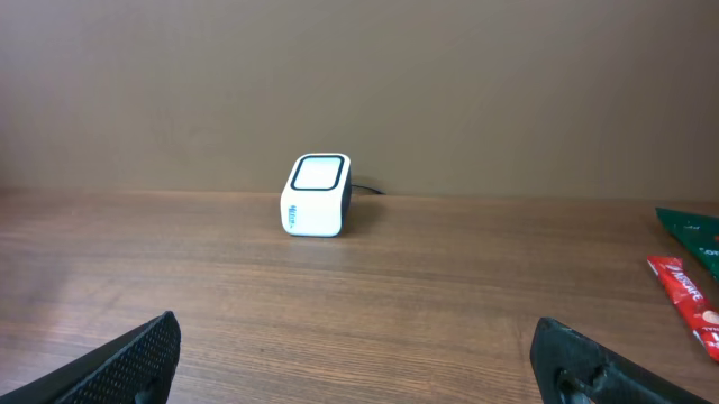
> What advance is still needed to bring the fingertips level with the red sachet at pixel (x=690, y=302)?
20.3 cm
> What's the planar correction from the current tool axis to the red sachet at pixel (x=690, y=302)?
31.7 cm to the right, 16.0 cm down
